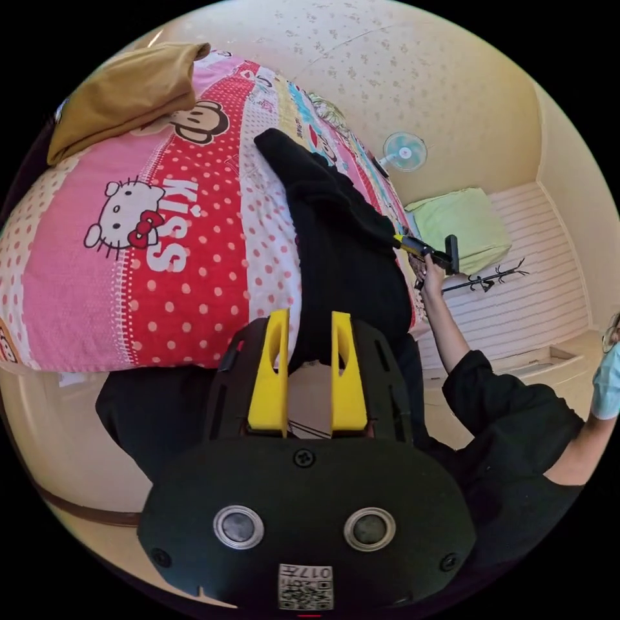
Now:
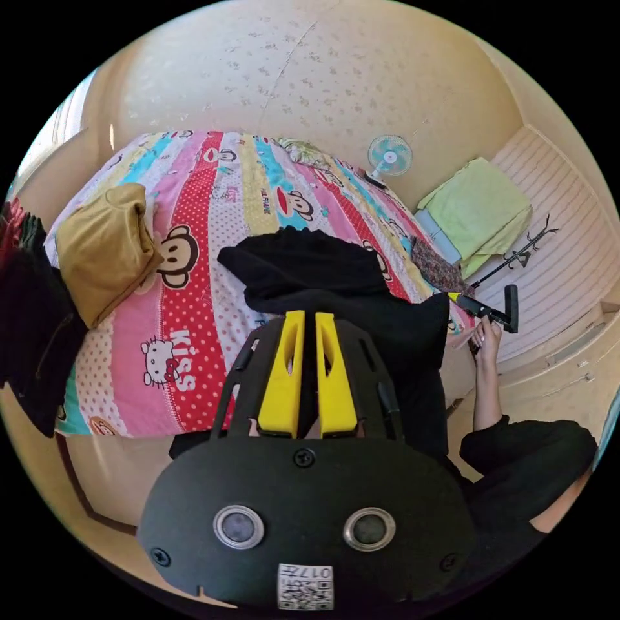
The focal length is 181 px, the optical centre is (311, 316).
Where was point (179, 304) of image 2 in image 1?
[191, 156]
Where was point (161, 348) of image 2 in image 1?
[140, 193]
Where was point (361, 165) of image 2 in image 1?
[373, 149]
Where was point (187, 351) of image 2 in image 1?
[187, 208]
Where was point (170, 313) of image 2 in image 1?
[174, 159]
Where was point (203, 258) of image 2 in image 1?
[233, 132]
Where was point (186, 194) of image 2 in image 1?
[222, 85]
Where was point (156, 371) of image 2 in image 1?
[116, 225]
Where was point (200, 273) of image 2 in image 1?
[228, 141]
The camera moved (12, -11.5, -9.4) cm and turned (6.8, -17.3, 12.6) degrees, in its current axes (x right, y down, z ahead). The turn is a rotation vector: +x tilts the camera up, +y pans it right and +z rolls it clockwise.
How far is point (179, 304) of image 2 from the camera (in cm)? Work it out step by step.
Same point in image 1: (191, 156)
Lens distortion: too large to triangulate
Estimated depth: about 28.7 cm
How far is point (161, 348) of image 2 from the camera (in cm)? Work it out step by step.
Same point in image 1: (140, 193)
Lens distortion: too large to triangulate
Estimated depth: about 23.8 cm
